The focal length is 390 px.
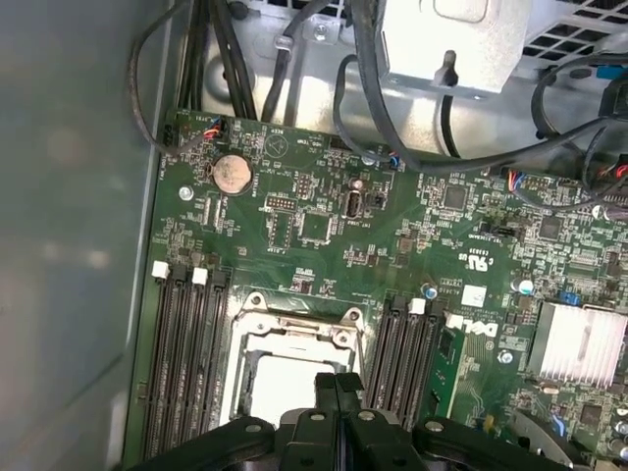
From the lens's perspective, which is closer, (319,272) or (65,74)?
(65,74)

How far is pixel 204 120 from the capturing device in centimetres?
21.0

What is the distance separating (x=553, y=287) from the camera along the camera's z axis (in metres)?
0.227

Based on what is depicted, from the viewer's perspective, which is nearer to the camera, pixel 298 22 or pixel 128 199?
pixel 128 199

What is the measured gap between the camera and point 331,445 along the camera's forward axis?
9.3 cm

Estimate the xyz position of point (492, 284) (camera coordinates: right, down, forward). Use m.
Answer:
(0.105, 0.025, 0.225)

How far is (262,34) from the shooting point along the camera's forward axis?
0.732ft

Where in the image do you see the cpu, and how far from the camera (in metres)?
[276,388], 0.218 metres

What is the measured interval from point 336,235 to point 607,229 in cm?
15.9

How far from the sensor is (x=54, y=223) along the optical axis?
130mm

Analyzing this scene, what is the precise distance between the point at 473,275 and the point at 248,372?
14.1 cm

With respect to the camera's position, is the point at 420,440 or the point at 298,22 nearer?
the point at 420,440

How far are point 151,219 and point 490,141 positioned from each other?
201mm

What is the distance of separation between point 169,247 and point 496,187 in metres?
0.187

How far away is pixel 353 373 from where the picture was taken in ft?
0.479

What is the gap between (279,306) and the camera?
22.2 centimetres

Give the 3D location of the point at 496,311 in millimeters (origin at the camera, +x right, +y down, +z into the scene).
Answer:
(108, 41, 227)

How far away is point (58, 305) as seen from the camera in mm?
141
